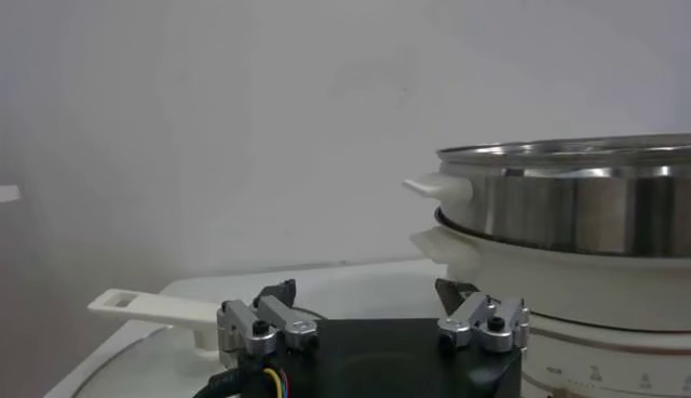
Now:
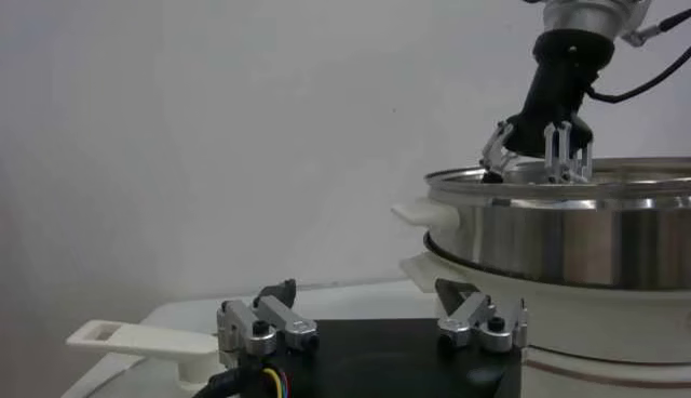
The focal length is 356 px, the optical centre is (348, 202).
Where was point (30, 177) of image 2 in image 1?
[47, 155]
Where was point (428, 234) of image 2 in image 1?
[439, 209]
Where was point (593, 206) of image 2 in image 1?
[607, 173]
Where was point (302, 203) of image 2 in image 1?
[313, 182]
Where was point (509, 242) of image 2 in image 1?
[521, 212]
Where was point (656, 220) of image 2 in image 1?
[672, 187]
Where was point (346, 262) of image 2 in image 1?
[355, 241]
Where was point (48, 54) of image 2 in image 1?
[61, 32]
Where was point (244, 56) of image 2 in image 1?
[255, 34]
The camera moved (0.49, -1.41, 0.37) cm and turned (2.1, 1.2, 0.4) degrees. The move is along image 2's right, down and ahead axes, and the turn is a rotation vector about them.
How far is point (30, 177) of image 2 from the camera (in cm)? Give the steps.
Same point in image 1: (47, 155)
Lens distortion: small
Without the rotation = (47, 155) rotated by (-2.1, -1.2, -0.4) degrees = (35, 170)
Shift in y = 170 - 177 = -7 px, too small to triangulate
Estimated depth ≈ 62.2 cm
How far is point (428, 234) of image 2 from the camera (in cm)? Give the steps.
Same point in image 1: (439, 209)
Lens distortion: small
Without the rotation = (439, 209) rotated by (-2.1, -1.2, -0.4) degrees = (431, 221)
Shift in y = 221 - 234 = -13 px
Pixels from centre = 221 - 202 = 19 px
Depth = (focal length × move down - pixels from centre × move ahead) / shift = (356 × (-1.41) - 19 × 0.37) / (-13) = (-501.96 - 7.03) / (-13) = -508.99 / (-13) = 39.2 cm
